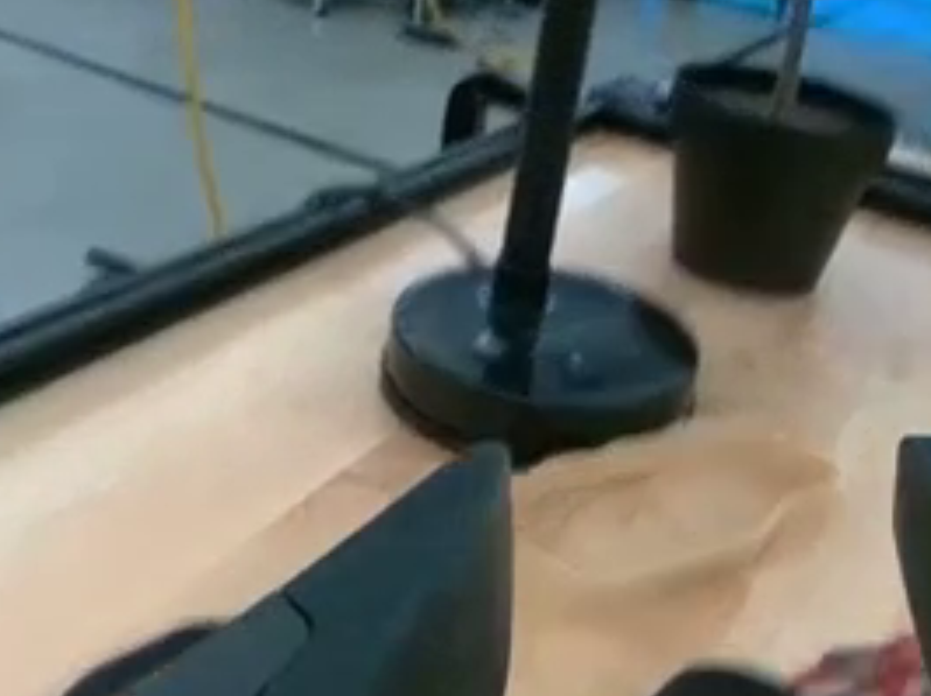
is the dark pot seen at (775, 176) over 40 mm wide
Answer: Yes
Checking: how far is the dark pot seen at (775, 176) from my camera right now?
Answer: 550 mm
